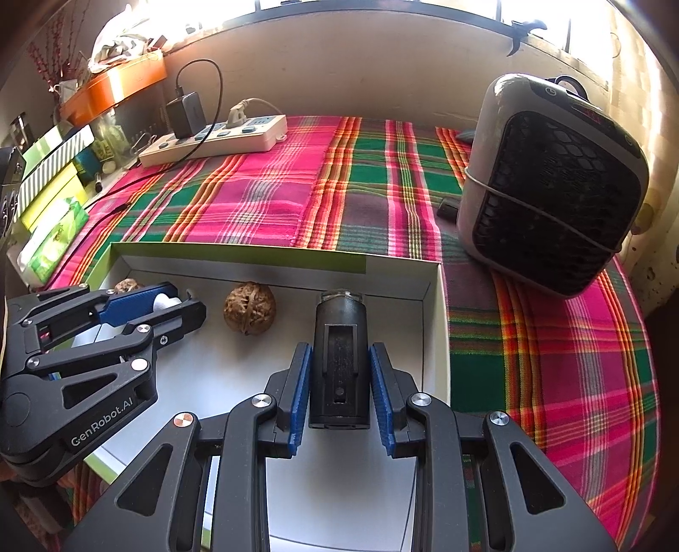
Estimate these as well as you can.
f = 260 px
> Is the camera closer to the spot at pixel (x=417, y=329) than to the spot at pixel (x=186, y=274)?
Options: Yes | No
Yes
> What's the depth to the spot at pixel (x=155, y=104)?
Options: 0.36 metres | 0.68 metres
0.36 metres
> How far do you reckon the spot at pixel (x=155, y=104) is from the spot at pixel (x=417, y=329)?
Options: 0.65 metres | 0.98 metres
0.65 metres
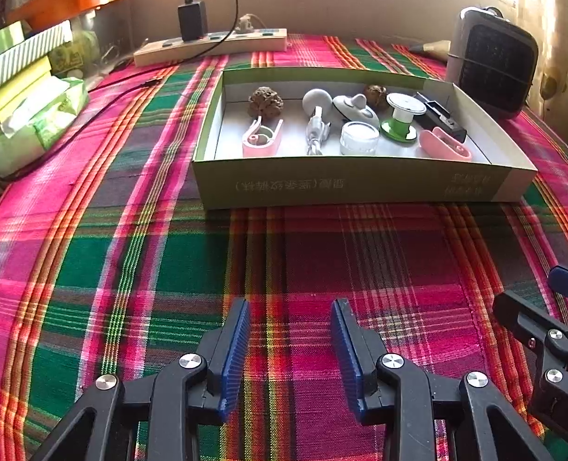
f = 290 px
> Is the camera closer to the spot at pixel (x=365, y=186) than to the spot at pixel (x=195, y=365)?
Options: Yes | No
No
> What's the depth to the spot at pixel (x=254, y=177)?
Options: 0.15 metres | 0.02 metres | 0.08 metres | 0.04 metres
0.15 metres
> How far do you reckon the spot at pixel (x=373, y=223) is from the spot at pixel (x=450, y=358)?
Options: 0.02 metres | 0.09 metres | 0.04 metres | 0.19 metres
0.09 metres
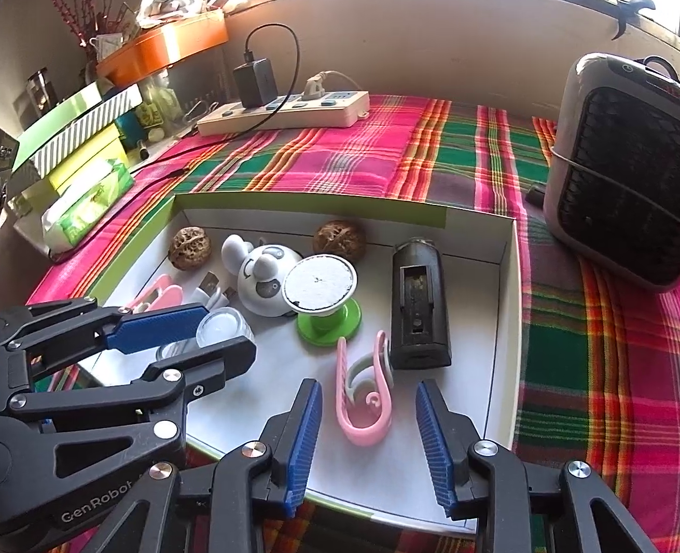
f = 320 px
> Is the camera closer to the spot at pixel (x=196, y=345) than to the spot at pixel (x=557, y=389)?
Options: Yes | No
No
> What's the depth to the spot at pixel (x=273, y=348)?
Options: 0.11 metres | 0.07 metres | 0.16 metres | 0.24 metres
0.16 metres
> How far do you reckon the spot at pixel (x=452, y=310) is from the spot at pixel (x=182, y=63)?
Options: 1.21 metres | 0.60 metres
0.60 metres
